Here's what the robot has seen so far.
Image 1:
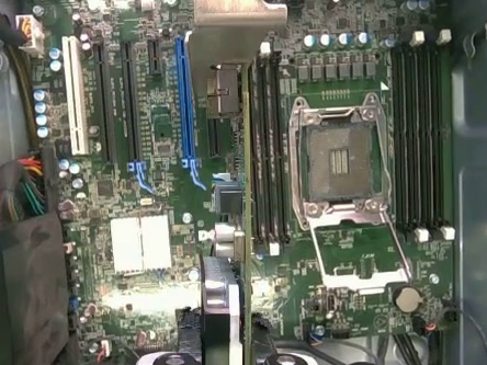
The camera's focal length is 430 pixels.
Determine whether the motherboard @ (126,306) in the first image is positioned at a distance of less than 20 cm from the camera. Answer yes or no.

no

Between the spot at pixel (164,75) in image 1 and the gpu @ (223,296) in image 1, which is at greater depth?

the spot at pixel (164,75) in image 1

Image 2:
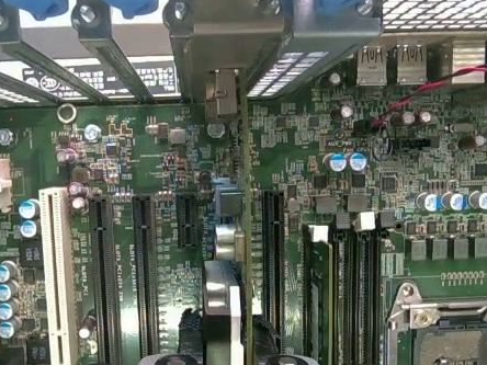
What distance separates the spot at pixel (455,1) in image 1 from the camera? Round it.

34 cm

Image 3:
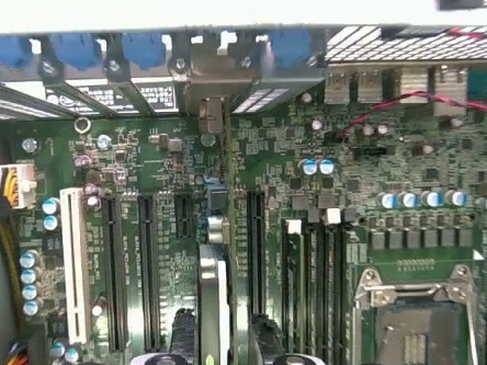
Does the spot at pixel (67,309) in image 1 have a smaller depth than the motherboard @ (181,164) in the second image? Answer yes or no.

no

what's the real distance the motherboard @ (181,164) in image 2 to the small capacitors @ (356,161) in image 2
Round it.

8 cm

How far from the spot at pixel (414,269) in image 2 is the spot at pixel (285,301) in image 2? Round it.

7 cm

